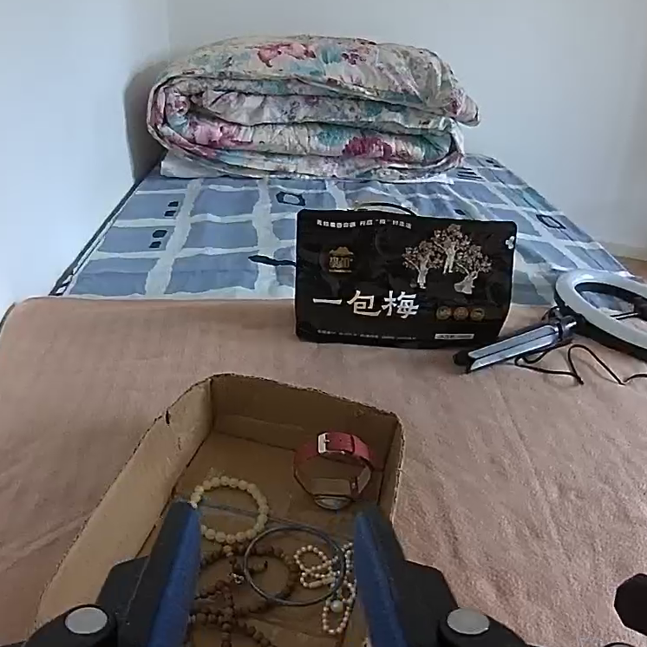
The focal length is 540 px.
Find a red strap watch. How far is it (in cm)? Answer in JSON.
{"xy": [321, 457], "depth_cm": 37.2}
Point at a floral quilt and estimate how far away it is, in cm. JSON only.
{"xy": [249, 105], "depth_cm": 104.7}
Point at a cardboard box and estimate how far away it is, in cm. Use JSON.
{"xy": [234, 426], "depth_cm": 45.9}
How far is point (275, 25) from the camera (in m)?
1.329
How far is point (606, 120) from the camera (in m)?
1.433
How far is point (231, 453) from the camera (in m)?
0.443
